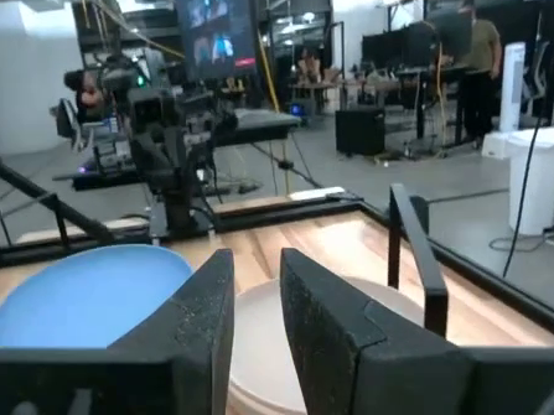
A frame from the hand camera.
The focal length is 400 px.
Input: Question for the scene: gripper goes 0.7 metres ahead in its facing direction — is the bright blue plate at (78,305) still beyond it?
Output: no
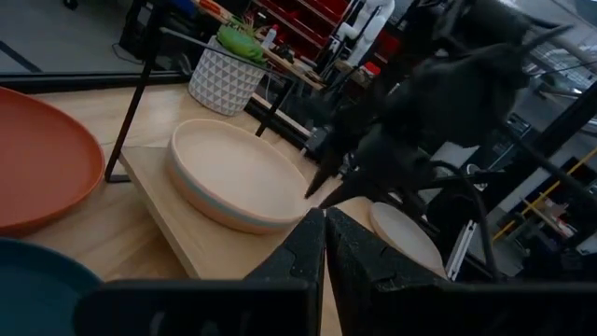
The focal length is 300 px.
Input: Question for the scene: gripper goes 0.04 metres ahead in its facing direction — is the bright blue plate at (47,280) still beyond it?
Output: yes
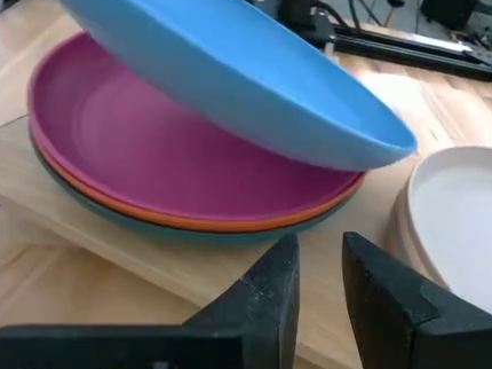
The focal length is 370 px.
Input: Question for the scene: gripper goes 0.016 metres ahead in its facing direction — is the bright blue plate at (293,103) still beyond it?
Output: yes
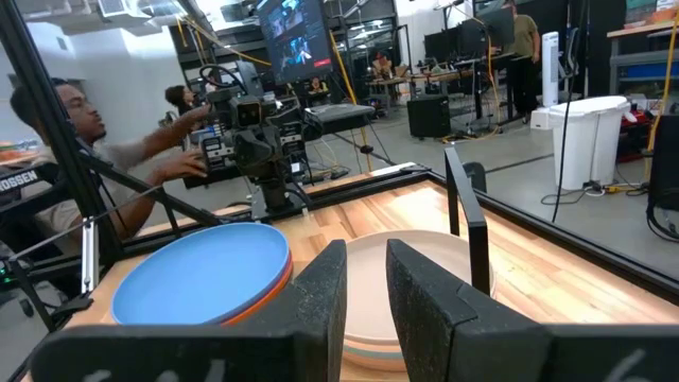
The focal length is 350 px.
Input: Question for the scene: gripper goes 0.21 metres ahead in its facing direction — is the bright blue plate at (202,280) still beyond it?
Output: yes
